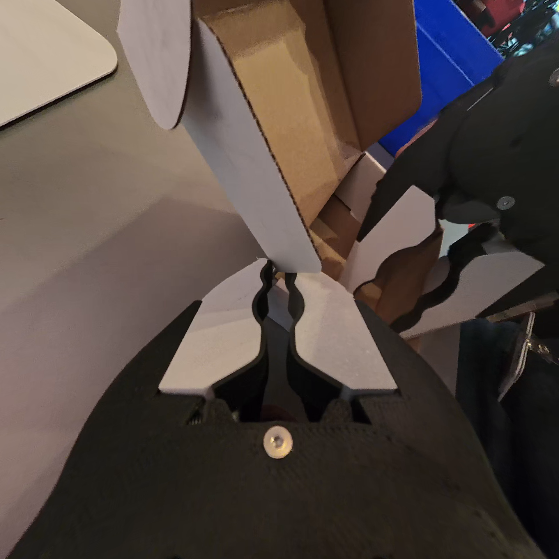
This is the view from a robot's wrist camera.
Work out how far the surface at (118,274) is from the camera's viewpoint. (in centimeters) 15 centimeters.
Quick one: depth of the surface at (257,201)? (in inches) 3 inches.
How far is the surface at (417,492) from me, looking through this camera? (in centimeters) 4 centimeters.
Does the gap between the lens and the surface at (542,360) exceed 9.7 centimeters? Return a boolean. True
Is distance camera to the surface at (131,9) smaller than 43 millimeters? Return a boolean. False
